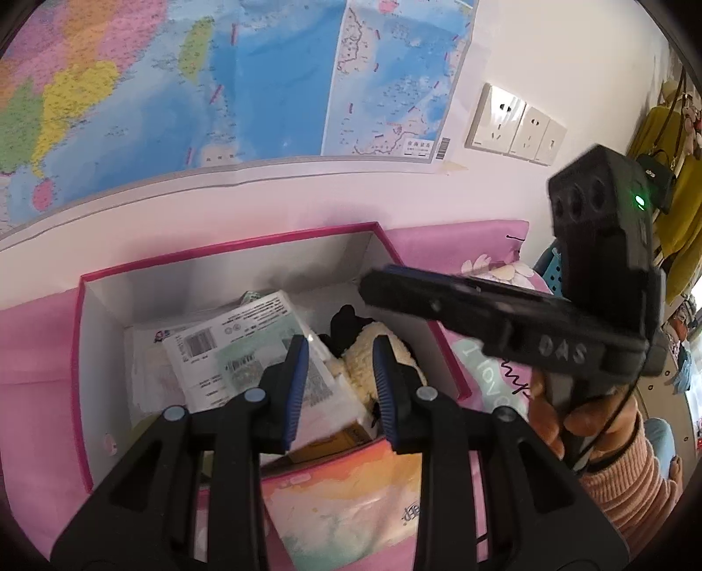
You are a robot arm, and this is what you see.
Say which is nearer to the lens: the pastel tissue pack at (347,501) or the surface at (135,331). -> pastel tissue pack at (347,501)
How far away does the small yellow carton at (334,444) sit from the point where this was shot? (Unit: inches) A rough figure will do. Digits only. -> 6
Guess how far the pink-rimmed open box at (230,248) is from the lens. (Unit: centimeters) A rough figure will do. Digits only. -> 20
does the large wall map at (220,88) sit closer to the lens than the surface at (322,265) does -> Yes
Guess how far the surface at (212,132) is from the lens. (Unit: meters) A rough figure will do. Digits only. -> 0.17
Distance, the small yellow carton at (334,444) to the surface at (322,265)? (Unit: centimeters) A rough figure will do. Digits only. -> 17
